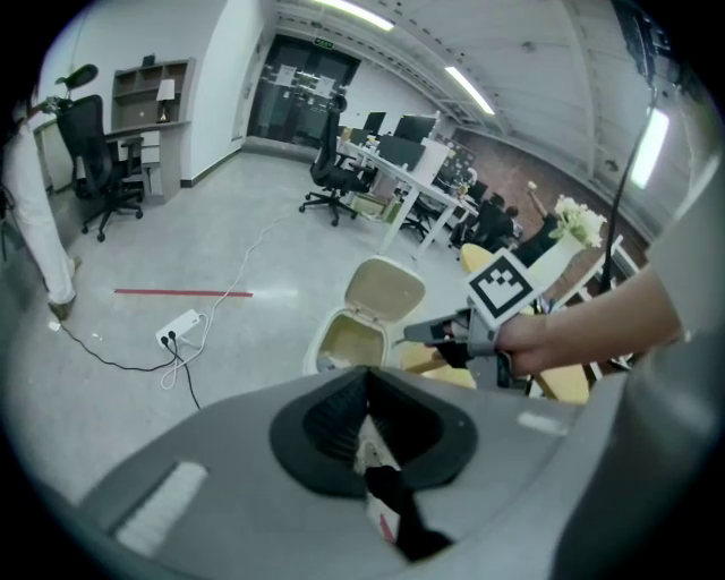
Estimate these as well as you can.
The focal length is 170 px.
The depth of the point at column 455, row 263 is 2.46 m.
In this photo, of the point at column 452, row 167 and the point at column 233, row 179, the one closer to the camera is the point at column 452, row 167.
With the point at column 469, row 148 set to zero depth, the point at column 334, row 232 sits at -1.79 m.
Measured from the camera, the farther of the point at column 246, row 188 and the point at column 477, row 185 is the point at column 477, row 185.
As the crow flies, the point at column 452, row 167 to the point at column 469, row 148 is 3.99 m.
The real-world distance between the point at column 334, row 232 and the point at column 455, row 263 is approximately 1.93 m.
